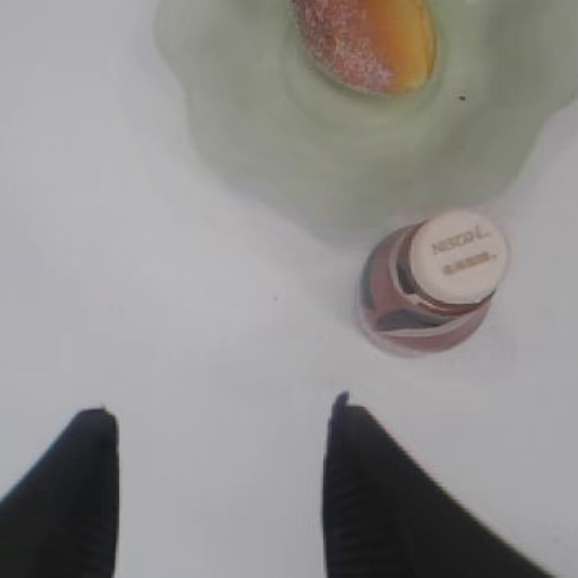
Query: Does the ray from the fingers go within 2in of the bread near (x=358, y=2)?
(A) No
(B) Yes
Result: (A)
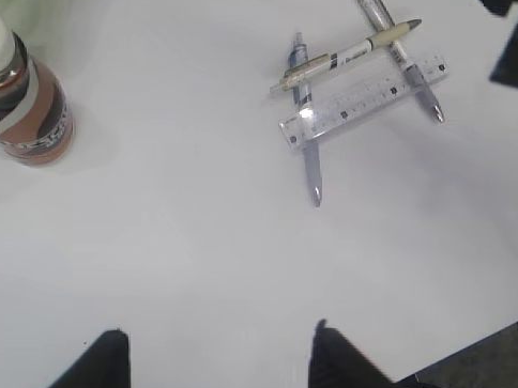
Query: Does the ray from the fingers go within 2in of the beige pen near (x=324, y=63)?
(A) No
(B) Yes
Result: (A)
